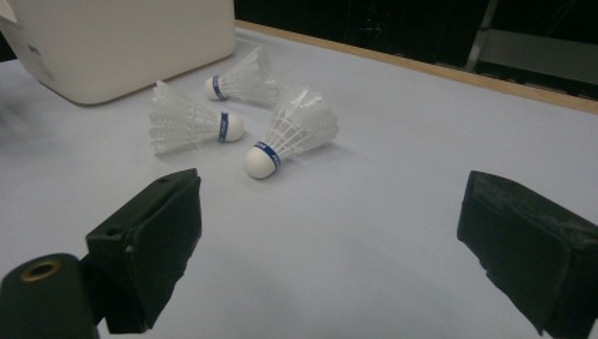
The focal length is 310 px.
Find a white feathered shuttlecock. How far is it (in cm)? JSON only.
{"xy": [188, 123], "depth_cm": 26.0}
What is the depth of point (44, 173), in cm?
26.0
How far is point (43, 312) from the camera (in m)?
0.05
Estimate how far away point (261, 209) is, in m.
0.23
